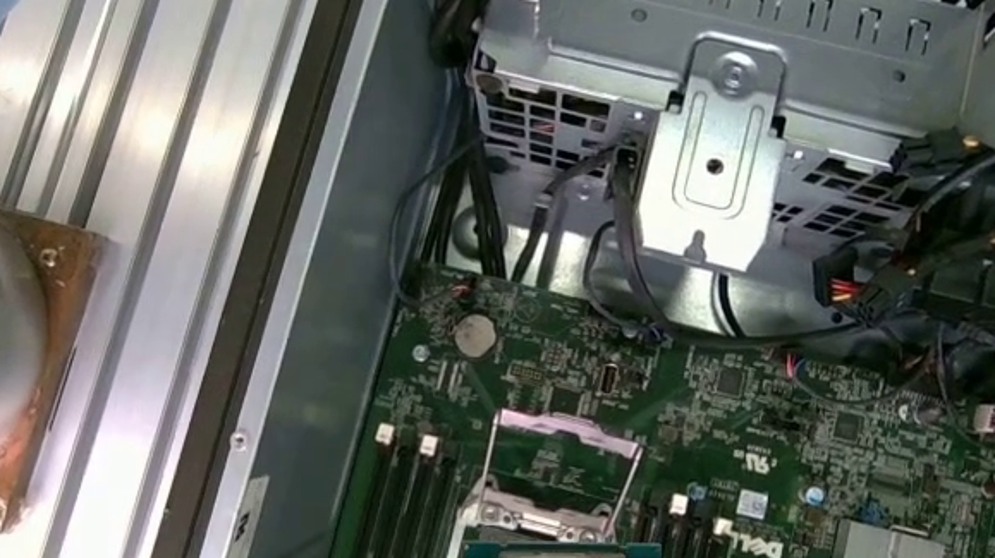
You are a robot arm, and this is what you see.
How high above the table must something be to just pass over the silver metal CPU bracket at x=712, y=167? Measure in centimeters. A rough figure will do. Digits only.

10

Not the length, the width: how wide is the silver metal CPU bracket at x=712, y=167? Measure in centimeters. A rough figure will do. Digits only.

5

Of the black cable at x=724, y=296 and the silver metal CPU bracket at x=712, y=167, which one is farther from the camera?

black cable

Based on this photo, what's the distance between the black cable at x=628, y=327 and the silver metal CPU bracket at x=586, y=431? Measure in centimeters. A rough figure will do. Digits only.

5

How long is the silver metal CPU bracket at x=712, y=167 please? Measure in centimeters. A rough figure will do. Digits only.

8

